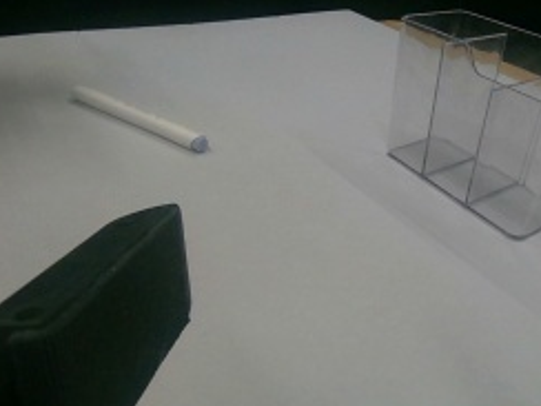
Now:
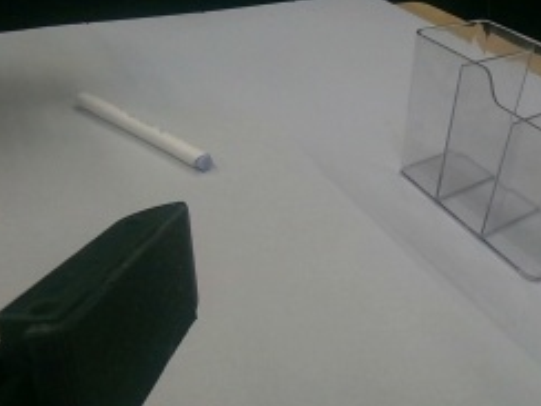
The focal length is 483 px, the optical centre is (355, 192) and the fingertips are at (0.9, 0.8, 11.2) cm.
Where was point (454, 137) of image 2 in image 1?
[436, 125]
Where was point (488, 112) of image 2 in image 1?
[470, 83]
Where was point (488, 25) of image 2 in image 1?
[467, 15]
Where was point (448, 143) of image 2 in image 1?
[431, 130]
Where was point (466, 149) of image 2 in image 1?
[447, 136]
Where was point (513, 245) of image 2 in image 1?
[496, 211]
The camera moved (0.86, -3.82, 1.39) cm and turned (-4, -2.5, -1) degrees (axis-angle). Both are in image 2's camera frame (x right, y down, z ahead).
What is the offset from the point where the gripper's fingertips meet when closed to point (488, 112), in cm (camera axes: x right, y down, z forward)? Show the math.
Same point in image 1: (470, 83)
Lens distortion: small
With the camera's turn undone = (470, 83) rotated by (4, 2.5, 1) degrees = (497, 48)
Parallax in y = 48 - 112 = -64 px
Pixels from centre = 48 - 192 = -144 px
Depth = (focal length × move down - pixels from centre × move ahead) / parallax = (483 × (-3.82) - (-144) × 1.39) / (-64) = (-1845.06 - (-200.16)) / (-64) = -1644.9 / (-64) = 25.7 cm
Right of the camera = (x - centre x) × depth / focal length = (488 - 355) × 25.7 / 483 = 7.1 cm
Down from the camera = (y - centre y) × depth / focal length = (112 - 192) × 25.7 / 483 = -4.3 cm
From the fingertips = (right, down, depth) - fingertips = (7.1, -4.3, 25.7) - (0.9, 0.8, 11.2) = (6.2, -5.1, 14.5) cm
Between the fingers? no
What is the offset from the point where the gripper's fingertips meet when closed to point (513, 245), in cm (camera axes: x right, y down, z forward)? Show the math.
Same point in image 1: (496, 211)
Lens distortion: small
With the camera's turn undone = (496, 211) rotated by (4, 2.5, 1) degrees = (519, 180)
Parallax in y = 180 - 245 = -65 px
Pixels from centre = 180 - 192 = -12 px
Depth = (focal length × move down - pixels from centre × move ahead) / parallax = (483 × (-3.82) - (-12) × 1.39) / (-65) = (-1845.06 - (-16.68)) / (-65) = -1828.38 / (-65) = 28.1 cm
Right of the camera = (x - centre x) × depth / focal length = (513 - 355) × 28.1 / 483 = 9.2 cm
Down from the camera = (y - centre y) × depth / focal length = (245 - 192) × 28.1 / 483 = 3.1 cm
From the fingertips = (right, down, depth) - fingertips = (9.2, 3.1, 28.1) - (0.9, 0.8, 11.2) = (8.3, 2.3, 16.9) cm
Between the fingers? no
